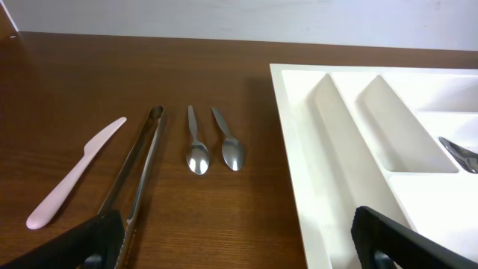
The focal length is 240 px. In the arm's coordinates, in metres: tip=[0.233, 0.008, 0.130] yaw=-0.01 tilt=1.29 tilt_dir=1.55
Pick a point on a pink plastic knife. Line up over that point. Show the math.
Pink plastic knife: at (75, 175)
Spot straight below the gripper: below the picture
Error right in the picture ~ -0.182 m
Error up in the picture ~ 0.123 m
Picture right, in the arm's axes = (cos(yaw), sin(yaw)) = (cos(-0.01), sin(-0.01)) = (1.000, -0.010)
Picture up, in the arm's axes = (-sin(yaw), cos(yaw)) = (0.010, 1.000)
Move = error right * picture right + error up * picture up = -0.182 * (1.000, -0.010) + 0.123 * (0.010, 1.000) = (-0.181, 0.125) m
New position = tip + move = (0.233, 0.008) + (-0.181, 0.125) = (0.052, 0.133) m
Length of the move = sqrt((-0.181)**2 + 0.125**2) = 0.220 m
Lined up before the move (within 0.02 m)? 0.220 >= 0.02, so no
